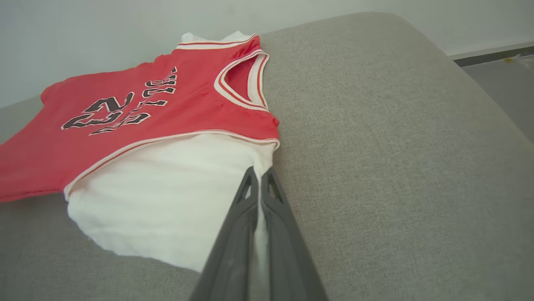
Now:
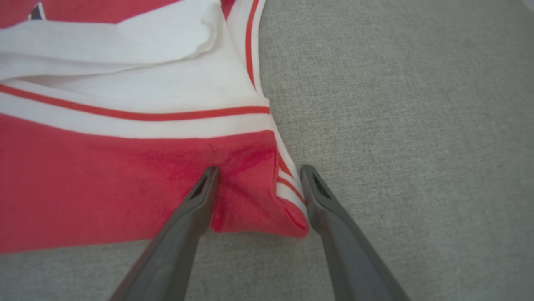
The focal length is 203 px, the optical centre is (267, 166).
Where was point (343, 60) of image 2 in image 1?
[309, 117]
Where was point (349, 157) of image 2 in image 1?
[312, 163]
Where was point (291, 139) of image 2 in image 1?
[282, 156]
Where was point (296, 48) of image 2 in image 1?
[285, 113]
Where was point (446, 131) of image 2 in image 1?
[367, 146]
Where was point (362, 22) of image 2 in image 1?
[320, 96]
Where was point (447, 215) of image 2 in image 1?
[368, 188]
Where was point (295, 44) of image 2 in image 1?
[284, 111]
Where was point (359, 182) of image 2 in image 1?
[318, 174]
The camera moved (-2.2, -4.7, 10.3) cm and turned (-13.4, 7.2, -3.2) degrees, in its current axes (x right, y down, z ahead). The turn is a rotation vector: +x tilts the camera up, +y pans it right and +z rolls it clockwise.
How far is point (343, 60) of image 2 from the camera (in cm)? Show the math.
Match in image 1: (309, 117)
Lens distortion: small
Without the rotation = (309, 117) rotated by (13.4, -7.2, 3.2) degrees = (290, 66)
Disparity in x = 290 - 343 = -53 px
Pixels from centre = 290 - 267 = 23 px
Depth = (focal length * move right - pixels from centre * move ahead) / disparity = (203 * (-2.2) - 23 * 10.3) / (-53) = (-446.6 - 236.9) / (-53) = -683.5 / (-53) = 12.9 cm
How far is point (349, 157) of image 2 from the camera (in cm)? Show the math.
Match in image 1: (312, 163)
Lens distortion: small
Without the rotation = (312, 163) rotated by (13.4, -7.2, 3.2) degrees = (288, 117)
Disparity in x = 288 - 349 = -61 px
Pixels from centre = 288 - 267 = 21 px
Depth = (focal length * move right - pixels from centre * move ahead) / disparity = (203 * (-2.2) - 21 * 10.3) / (-61) = (-446.6 - 216.3) / (-61) = -662.9 / (-61) = 10.9 cm
